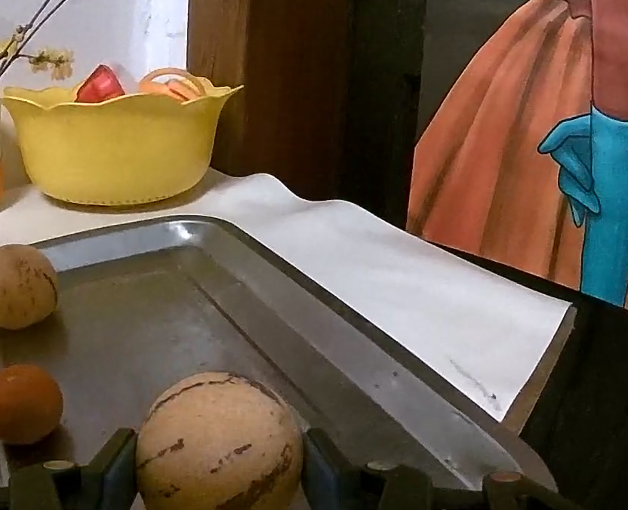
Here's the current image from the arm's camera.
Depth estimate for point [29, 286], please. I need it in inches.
I'd estimate 10.0 inches.
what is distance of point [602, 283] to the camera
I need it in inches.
Looks like 24.7 inches.
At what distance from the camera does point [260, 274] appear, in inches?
Its depth is about 12.2 inches.
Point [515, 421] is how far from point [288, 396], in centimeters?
Close to 11.1 centimeters.
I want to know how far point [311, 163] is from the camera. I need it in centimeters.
The depth is 70.4 centimeters.
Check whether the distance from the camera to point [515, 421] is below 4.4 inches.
No.
